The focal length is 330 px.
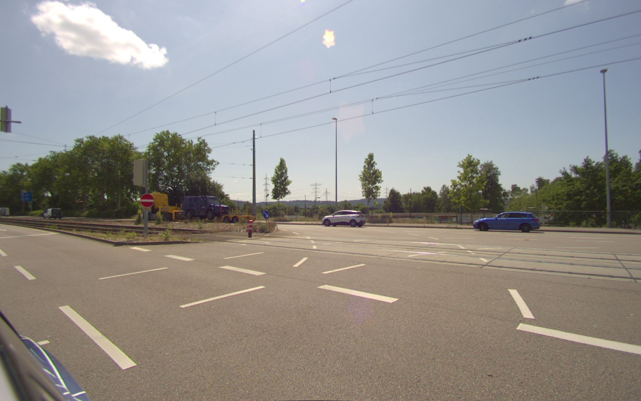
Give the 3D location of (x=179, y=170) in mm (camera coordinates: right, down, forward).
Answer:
(-22330, -4611, 54744)

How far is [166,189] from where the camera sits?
5604cm

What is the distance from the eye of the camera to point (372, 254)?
9.94 m

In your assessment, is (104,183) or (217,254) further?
(104,183)

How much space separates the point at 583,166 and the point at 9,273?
59.7 metres

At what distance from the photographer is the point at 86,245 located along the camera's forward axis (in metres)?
14.2

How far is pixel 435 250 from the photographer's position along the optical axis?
36.0 ft

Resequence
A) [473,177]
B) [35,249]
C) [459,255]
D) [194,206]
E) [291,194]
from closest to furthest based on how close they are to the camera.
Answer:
[459,255] < [35,249] < [473,177] < [194,206] < [291,194]

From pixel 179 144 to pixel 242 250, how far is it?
49406mm

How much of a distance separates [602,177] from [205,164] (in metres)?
61.2

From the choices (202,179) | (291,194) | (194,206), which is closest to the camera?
(194,206)

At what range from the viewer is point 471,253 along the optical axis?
1015cm

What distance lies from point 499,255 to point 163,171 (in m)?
55.5

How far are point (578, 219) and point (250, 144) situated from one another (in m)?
48.2

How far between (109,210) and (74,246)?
227 feet

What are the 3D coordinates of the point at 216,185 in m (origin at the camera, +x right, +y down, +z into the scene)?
(-17.31, -2.41, 58.05)

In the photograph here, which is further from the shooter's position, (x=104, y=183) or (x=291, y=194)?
(x=104, y=183)

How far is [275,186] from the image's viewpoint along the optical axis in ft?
146

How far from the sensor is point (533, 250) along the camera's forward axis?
10.9m

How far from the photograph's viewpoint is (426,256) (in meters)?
9.68

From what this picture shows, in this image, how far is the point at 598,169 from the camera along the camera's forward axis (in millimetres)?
45280

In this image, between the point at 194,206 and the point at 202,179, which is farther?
the point at 202,179

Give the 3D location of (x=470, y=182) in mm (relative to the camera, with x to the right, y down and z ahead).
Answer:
(15312, -1636, 32826)
